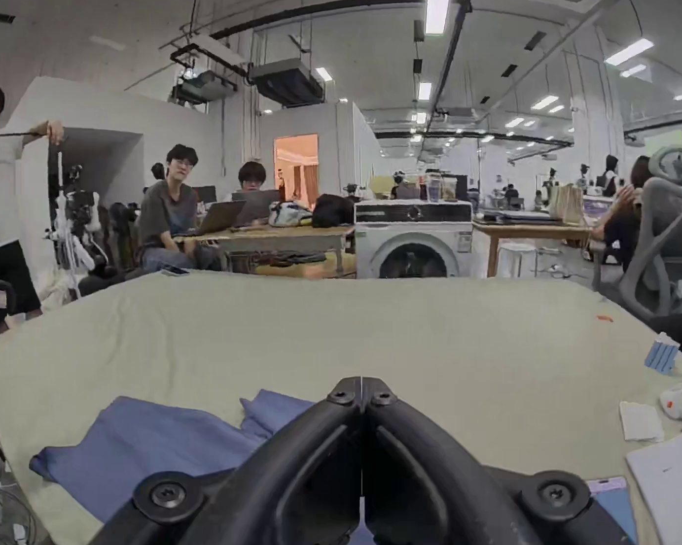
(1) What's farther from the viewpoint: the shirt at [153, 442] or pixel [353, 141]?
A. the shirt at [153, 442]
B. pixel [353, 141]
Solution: B
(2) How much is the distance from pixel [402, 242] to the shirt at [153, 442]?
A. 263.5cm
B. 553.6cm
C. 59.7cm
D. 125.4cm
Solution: D
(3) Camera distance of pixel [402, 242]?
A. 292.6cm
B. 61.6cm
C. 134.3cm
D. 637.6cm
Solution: C
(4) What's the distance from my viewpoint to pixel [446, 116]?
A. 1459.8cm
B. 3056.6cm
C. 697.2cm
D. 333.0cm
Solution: C
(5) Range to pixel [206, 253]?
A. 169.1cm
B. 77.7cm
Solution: A
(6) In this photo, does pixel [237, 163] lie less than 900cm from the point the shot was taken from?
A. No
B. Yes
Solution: B
